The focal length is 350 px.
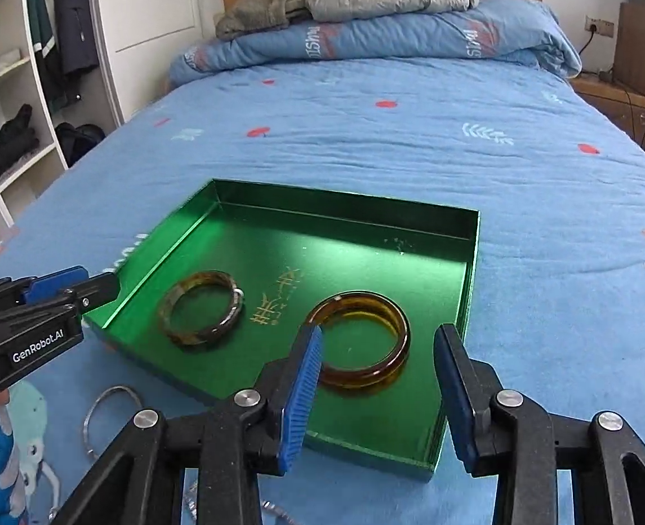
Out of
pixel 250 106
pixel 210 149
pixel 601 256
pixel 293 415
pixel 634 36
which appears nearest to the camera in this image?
pixel 293 415

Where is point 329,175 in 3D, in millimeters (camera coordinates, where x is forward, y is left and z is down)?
(430, -7, -110)

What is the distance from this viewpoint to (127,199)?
0.476m

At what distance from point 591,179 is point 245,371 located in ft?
1.564

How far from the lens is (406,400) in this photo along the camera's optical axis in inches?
8.04

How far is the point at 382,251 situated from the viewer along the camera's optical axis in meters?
0.308

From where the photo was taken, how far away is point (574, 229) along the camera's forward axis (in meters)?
0.291

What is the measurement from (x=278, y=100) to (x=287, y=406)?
76.9 centimetres

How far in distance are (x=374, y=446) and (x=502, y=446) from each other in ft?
0.461

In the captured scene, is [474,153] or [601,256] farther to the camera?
[474,153]

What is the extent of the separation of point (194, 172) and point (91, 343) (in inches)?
12.08

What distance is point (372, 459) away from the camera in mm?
160

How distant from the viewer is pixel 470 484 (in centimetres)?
15.6

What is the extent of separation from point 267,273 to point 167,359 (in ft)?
0.386

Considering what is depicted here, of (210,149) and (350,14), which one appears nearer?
(210,149)

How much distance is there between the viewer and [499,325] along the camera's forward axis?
0.762ft

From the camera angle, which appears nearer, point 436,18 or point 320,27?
point 436,18

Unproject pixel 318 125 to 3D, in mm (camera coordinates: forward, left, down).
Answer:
(567, 12, -234)

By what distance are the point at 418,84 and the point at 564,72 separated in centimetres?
68.3

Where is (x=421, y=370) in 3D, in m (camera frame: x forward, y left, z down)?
(0.218, -0.064, 0.073)

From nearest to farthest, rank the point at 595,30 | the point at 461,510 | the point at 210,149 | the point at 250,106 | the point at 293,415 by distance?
the point at 293,415 → the point at 461,510 → the point at 210,149 → the point at 250,106 → the point at 595,30

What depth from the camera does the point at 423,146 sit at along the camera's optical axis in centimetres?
46.9

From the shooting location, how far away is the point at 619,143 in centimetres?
44.6
